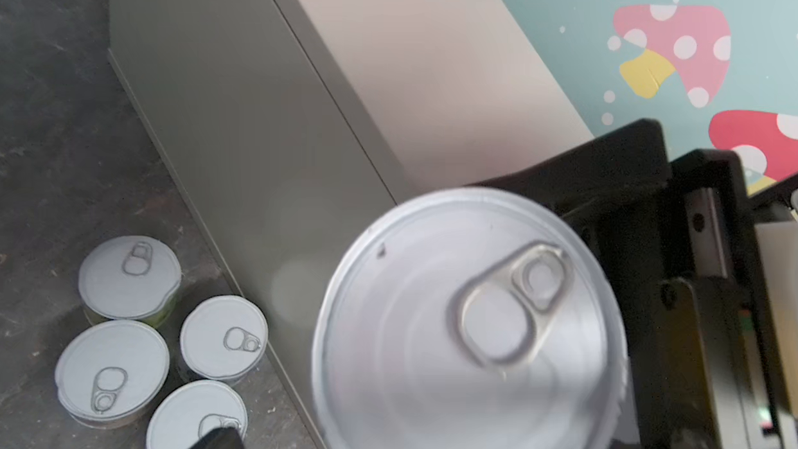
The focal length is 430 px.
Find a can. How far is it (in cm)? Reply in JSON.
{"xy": [468, 339], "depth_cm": 10.4}
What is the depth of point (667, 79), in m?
0.699
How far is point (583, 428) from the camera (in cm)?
10.3
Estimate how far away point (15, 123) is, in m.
0.444
